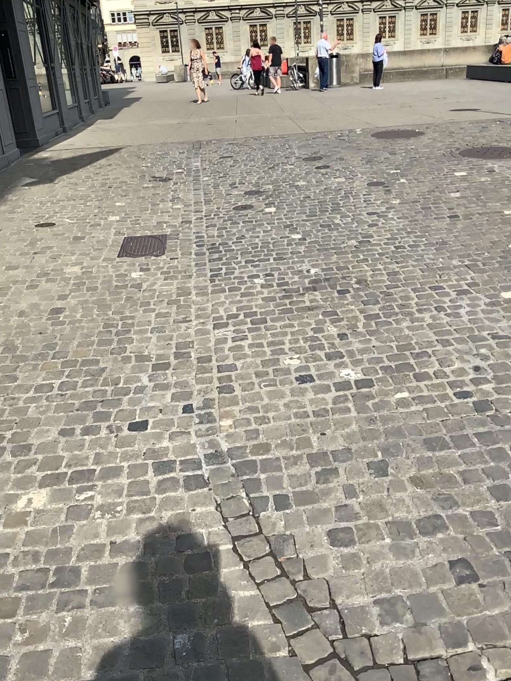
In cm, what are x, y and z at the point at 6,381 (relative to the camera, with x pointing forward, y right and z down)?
(320, -125, 21)

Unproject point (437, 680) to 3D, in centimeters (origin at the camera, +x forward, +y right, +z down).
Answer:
(165, 47, 88)

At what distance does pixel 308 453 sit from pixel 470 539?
72 centimetres

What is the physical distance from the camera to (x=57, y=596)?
195 centimetres

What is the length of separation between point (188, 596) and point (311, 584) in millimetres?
375

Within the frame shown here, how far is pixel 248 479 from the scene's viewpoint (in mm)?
2447

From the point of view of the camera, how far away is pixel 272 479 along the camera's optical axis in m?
2.44

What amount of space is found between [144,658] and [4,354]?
86.0 inches

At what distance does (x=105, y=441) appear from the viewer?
272 centimetres

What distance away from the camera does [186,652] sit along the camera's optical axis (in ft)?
5.74

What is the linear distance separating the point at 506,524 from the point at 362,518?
1.54ft

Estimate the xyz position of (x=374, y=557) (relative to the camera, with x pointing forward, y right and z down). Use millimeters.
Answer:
(2040, 381, 697)

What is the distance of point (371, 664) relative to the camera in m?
1.70

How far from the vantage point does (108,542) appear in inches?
85.1

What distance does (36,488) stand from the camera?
95.9 inches

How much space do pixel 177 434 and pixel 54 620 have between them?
0.99 meters

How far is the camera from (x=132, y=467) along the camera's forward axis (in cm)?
254
